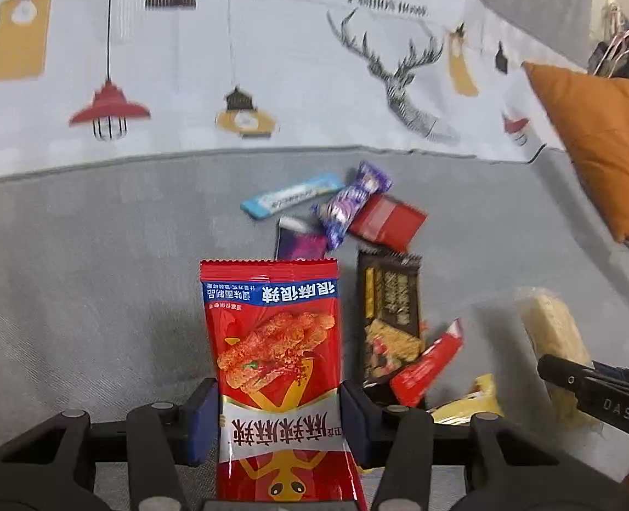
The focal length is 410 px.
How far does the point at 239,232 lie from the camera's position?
11.90 inches

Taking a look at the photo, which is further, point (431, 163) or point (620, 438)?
point (431, 163)

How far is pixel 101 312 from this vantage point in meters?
0.224

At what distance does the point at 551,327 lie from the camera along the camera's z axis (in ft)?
0.868

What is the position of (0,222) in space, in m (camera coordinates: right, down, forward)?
(-0.234, -0.031, 0.241)

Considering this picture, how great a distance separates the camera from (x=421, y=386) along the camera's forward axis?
0.771 ft

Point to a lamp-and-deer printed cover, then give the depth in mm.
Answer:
[211,61], 398 mm

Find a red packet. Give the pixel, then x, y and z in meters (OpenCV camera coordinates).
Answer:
(279,362), at (-0.012, 0.039, 0.145)

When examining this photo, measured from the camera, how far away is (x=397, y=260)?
0.294 metres

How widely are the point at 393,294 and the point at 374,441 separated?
0.185 metres

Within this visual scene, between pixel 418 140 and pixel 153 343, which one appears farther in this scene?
pixel 418 140

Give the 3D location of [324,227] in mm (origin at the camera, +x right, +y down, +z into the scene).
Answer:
(8, -22, 327)

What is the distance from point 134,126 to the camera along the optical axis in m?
0.343

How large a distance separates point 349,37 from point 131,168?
13.36 inches

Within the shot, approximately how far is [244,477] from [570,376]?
21.1cm

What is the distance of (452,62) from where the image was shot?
1.857 feet

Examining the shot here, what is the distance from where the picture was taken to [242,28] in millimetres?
412

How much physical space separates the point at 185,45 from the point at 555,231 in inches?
19.68

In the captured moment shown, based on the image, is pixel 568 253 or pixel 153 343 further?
pixel 568 253
